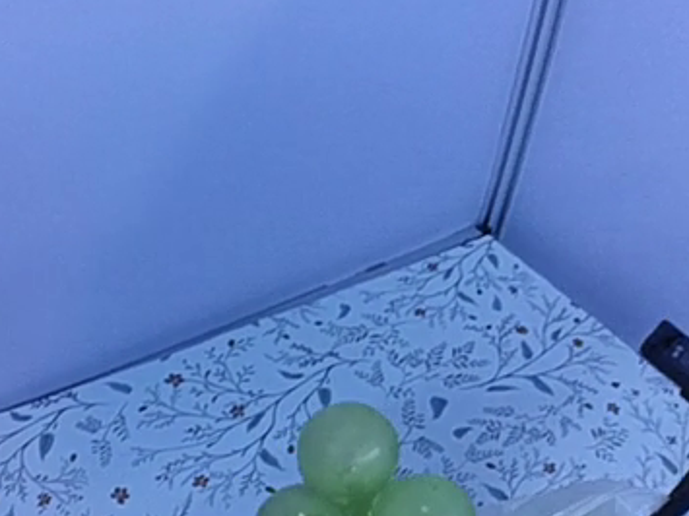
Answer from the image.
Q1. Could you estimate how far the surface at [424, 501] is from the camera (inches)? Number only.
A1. 4.0

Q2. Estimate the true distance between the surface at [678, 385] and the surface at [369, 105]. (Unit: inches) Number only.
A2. 18.4

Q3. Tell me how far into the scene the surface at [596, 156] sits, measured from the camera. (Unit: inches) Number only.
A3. 31.7

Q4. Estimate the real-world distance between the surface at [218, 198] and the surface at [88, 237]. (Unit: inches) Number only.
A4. 5.3

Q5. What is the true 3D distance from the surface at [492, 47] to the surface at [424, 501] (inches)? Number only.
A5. 29.4

